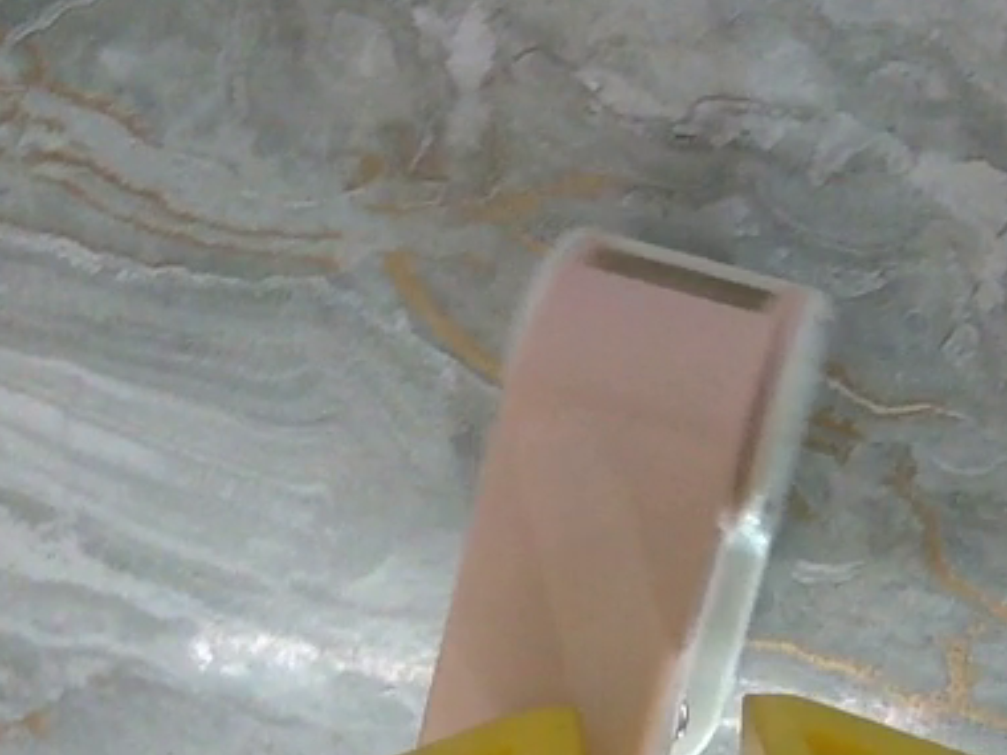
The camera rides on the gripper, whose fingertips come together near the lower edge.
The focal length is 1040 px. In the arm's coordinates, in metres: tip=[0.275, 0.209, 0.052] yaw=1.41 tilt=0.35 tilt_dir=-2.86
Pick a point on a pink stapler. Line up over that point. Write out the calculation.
Pink stapler: at (632, 491)
Where the gripper would land: (659, 750)
Error right in the image ≈ -0.002 m
Error up in the image ≈ 0.025 m
Image right, in the arm's axes = (cos(yaw), sin(yaw)) = (cos(1.41), sin(1.41)) = (0.160, 0.987)
Image up, in the arm's axes = (-sin(yaw), cos(yaw)) = (-0.987, 0.160)
Move = error right * image right + error up * image up = -0.002 * (0.160, 0.987) + 0.025 * (-0.987, 0.160) = (-0.025, 0.002) m
Goal = tip + move = (0.275, 0.209) + (-0.025, 0.002) = (0.250, 0.211) m
Length of the move = sqrt((-0.025)^2 + 0.002^2) = 0.025 m
Already lined up (within 0.02 m)? 0.025 >= 0.02, so no
